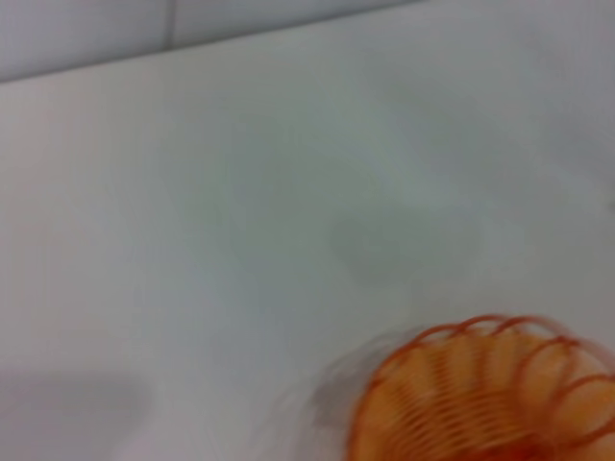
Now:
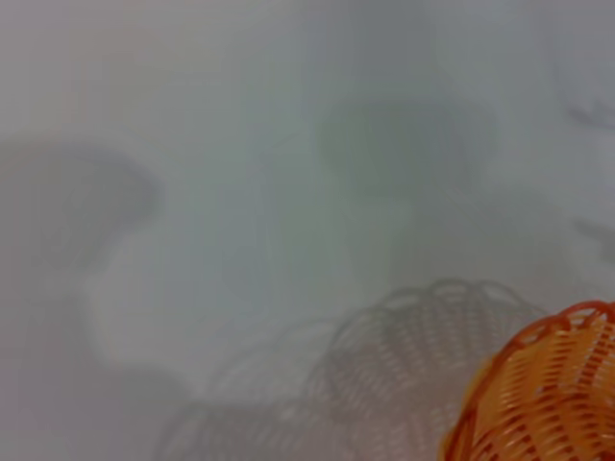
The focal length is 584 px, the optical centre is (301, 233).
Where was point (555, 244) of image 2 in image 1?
[587, 218]
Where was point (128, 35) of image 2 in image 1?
[270, 162]
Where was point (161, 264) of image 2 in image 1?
[339, 292]
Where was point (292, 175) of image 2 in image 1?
[394, 218]
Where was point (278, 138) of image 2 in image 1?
[377, 198]
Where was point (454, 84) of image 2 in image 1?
[473, 133]
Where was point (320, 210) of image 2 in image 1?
[420, 235]
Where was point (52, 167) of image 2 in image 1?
[259, 250]
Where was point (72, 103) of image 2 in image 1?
[255, 210]
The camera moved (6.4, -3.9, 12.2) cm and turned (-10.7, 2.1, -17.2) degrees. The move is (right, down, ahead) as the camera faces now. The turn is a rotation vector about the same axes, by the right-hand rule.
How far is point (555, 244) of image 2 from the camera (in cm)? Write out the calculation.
Match in image 1: (587, 218)
Lens distortion: small
Corrected for the turn = (587, 218) rotated by (10.7, -2.1, 17.2) degrees = (571, 192)
Shift in y = 192 − 244 = -52 px
Pixels from centre = 192 − 233 = -41 px
Depth = (focal length × move down − pixels from centre × move ahead) ÷ shift = (584 × (-3.9) − (-41) × 12.2) ÷ (-52) = (-2277.6 − (-500.2)) ÷ (-52) = -1777.4 ÷ (-52) = 34.2 cm
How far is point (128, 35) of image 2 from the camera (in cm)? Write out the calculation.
Match in image 1: (270, 162)
Lens distortion: small
Corrected for the turn = (270, 162) rotated by (10.7, -2.1, 17.2) degrees = (287, 39)
Shift in x = 287 − 128 = 159 px
Pixels from centre = 287 − 301 = -14 px
Depth = (focal length × move right − pixels from centre × move ahead) ÷ shift = (584 × 6.4 − (-14) × 12.2) ÷ 159 = (3737.6 − (-170.8)) ÷ 159 = 3908.4 ÷ 159 = 24.6 cm
